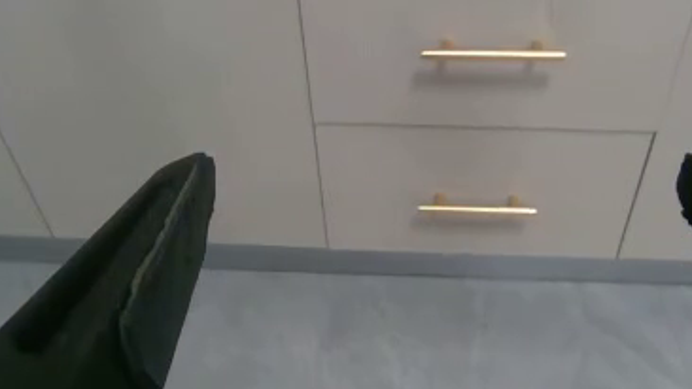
So how far away from us is the drawers near 494,34 in this picture in cm?
Answer: approximately 60.1cm
So how far away from us is the point at 640,152 in this picture in cm?
Answer: approximately 67.9cm
So how far away from us is the point at 367,246 in this picture in cm?
Answer: approximately 83.2cm
So how far away from us is the point at 93,0 in this picture in cm?
Answer: approximately 62.5cm
So how far away from us is the point at 653,219 in this picture in cm?
Answer: approximately 74.7cm
